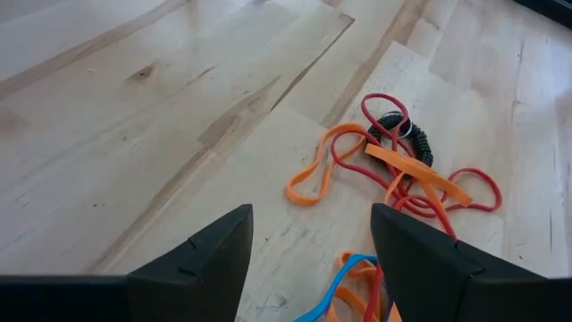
**Tell me: the spot at pixel (280,59) or the spot at pixel (310,293), which is nearer the camera? Answer in a sentence.**
In this photo, of the spot at pixel (280,59) and the spot at pixel (310,293), the one closer to the camera is the spot at pixel (310,293).

**what is distance of the spot at pixel (451,89) to the camera
Round it. Answer in a sentence.**
In camera coordinates, the spot at pixel (451,89) has a depth of 0.27 m.

**The spot at pixel (146,100) — depth? Round it. Answer in a sentence.**
The spot at pixel (146,100) has a depth from the camera of 0.18 m.

**Which has the larger distance to the camera, the spot at pixel (413,131) or the spot at pixel (184,218)? Answer in a sentence.**
Ranking the spot at pixel (413,131) and the spot at pixel (184,218) by depth, the farther comes out as the spot at pixel (413,131).

